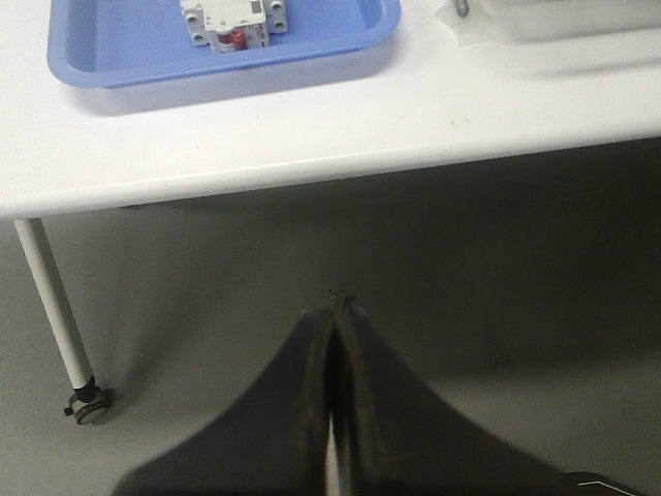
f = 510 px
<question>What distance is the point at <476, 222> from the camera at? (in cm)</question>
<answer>Around 118.5 cm.</answer>
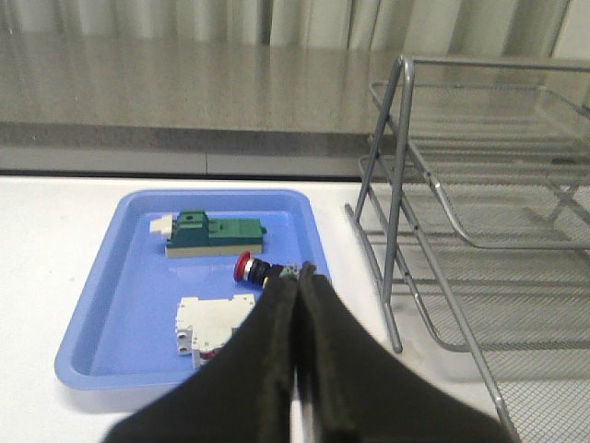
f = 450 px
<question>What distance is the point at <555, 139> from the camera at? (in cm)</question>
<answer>Around 58.3 cm.</answer>
